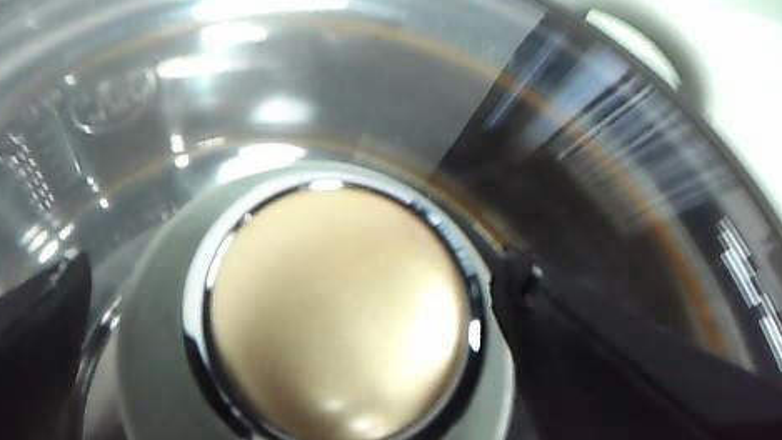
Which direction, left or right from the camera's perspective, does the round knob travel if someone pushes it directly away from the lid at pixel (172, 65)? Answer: Right
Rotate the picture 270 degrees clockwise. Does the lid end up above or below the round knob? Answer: Below
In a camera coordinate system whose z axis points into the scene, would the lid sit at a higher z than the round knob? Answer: Yes
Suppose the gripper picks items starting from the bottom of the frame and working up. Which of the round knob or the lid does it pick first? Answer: The round knob
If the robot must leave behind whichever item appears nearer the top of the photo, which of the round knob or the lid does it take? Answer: The round knob
